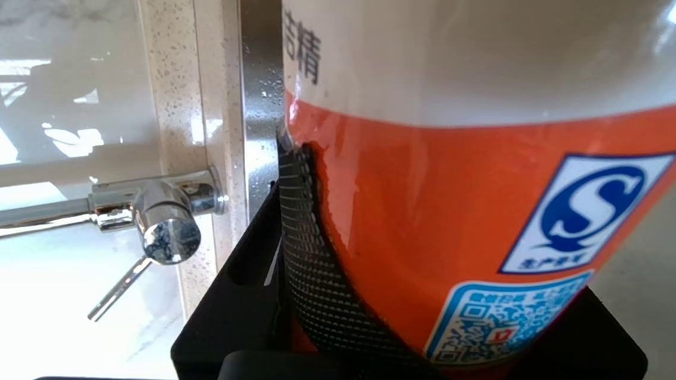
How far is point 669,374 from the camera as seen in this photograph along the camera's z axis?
0.27 meters

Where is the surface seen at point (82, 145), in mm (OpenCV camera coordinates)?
(-239, -42, 367)

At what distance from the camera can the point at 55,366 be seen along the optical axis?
0.46 meters

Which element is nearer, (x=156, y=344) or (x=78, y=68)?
(x=78, y=68)

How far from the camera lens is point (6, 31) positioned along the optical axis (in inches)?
12.45

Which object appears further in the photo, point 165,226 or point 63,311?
point 63,311

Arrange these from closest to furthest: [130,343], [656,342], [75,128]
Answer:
[656,342], [75,128], [130,343]

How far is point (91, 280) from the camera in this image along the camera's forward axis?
17.08 inches

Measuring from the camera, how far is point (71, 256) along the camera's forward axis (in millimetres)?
413

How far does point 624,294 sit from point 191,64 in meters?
0.43

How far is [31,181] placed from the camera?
0.36 meters

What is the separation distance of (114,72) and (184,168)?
11.1 centimetres

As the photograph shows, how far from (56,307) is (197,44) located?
0.33 m

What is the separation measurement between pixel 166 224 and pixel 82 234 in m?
0.16

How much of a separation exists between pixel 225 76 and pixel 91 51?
131 millimetres

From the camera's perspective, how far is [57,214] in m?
0.33

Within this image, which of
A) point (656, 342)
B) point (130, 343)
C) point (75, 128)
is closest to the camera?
point (656, 342)

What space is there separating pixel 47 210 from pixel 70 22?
16.0cm

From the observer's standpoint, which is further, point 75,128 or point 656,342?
point 75,128

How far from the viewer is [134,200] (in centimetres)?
34.2

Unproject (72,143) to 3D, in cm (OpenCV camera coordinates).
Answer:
(-24.5, -4.3, 36.3)

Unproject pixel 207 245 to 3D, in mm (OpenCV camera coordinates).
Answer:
(-162, 68, 484)

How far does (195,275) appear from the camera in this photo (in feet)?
1.62
